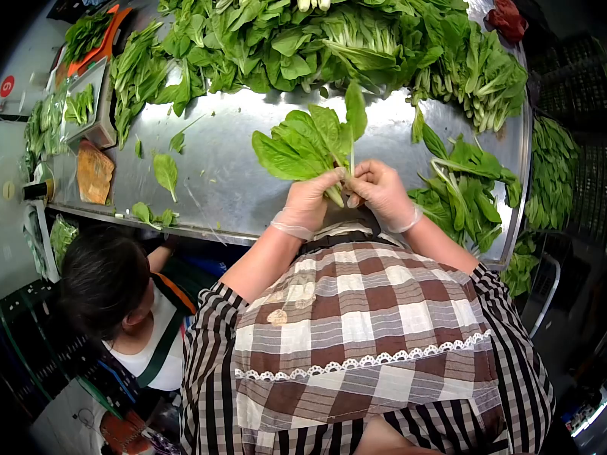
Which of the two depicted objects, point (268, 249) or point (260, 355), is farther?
point (268, 249)

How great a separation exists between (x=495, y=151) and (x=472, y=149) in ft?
0.293

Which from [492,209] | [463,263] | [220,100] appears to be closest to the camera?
[463,263]

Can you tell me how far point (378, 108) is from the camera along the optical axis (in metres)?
0.463

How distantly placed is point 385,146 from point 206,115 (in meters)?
0.435

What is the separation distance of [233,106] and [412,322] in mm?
556

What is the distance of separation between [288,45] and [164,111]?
40.3 cm

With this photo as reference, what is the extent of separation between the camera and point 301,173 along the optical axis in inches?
15.05

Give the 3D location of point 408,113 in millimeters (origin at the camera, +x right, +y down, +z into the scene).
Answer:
(231, -259, 440)

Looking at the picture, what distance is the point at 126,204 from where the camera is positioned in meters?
0.590

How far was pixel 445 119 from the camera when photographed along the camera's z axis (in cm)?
42.8

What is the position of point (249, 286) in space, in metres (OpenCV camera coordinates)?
(-0.080, 0.087, 0.329)

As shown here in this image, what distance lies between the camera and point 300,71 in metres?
0.355

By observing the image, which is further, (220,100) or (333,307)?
(220,100)

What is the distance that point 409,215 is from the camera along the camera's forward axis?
33.7cm

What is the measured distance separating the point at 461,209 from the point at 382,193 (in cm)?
22.7

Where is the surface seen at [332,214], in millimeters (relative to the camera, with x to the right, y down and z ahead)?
(68, -30, 554)

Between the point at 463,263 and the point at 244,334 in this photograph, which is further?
the point at 463,263

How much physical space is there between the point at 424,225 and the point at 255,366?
1.007ft

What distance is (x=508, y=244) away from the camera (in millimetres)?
452

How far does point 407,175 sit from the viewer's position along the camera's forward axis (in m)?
0.484

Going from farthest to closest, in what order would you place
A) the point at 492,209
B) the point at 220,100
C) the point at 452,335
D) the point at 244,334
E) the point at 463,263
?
the point at 220,100, the point at 492,209, the point at 463,263, the point at 244,334, the point at 452,335

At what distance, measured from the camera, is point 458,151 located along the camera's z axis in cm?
42.6
